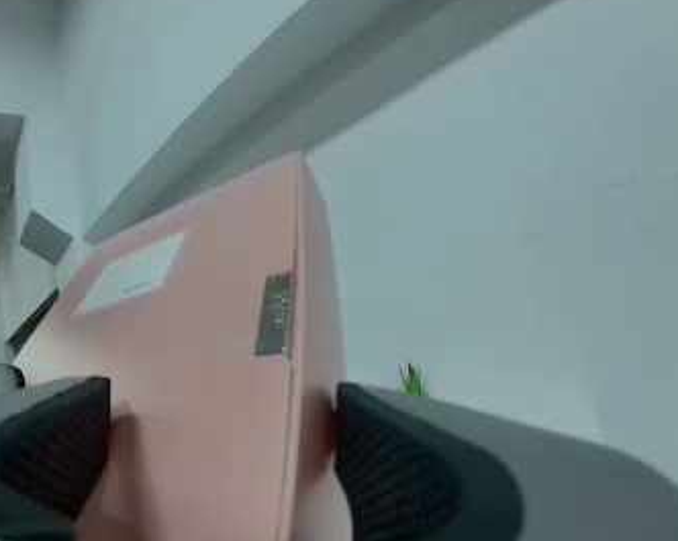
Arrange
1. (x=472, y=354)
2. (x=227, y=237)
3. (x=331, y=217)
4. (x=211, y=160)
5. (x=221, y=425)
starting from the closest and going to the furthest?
(x=221, y=425) < (x=227, y=237) < (x=472, y=354) < (x=331, y=217) < (x=211, y=160)

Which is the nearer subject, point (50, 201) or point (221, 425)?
point (221, 425)

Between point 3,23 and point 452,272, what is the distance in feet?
7.40

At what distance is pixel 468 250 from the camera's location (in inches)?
21.08

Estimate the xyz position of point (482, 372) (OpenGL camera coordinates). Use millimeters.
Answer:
(250, -172, -544)

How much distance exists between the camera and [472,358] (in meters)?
0.55

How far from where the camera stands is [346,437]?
0.290 ft

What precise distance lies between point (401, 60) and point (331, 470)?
25.18 inches

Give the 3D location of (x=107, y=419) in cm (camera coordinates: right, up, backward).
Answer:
(-6.8, -5.1, -7.5)

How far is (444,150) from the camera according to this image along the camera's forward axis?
20.81 inches

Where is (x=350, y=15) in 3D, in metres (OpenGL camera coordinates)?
(0.056, 0.458, -0.477)

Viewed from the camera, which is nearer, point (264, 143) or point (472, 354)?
point (472, 354)

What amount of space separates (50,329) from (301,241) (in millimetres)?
141

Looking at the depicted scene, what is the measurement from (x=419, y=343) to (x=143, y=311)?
0.54 metres

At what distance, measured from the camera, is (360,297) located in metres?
0.63

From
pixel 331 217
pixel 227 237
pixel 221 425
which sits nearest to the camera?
pixel 221 425

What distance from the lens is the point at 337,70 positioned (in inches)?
22.89

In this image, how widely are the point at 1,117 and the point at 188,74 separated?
1.16 m

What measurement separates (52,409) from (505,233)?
0.57 metres

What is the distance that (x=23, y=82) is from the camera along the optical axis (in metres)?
0.77

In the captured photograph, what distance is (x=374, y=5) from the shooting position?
47.6 cm

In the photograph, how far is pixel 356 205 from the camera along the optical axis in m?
0.61
